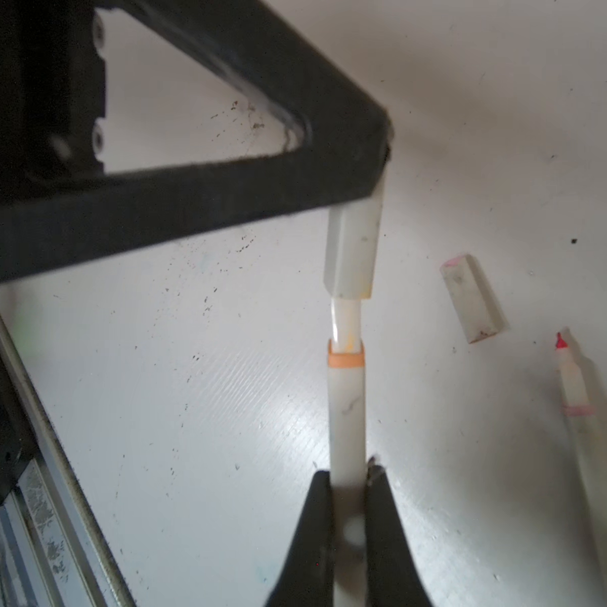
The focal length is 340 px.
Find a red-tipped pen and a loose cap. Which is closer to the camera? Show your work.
Red-tipped pen: pixel (579, 421), depth ≈ 12.8 cm
Loose cap: pixel (473, 299), depth ≈ 15.6 cm
Depths: 12.8 < 15.6
Closer: red-tipped pen
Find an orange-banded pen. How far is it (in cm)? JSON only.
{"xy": [346, 410], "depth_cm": 8.0}
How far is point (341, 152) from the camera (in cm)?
6.2
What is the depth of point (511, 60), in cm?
18.1
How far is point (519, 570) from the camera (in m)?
0.136
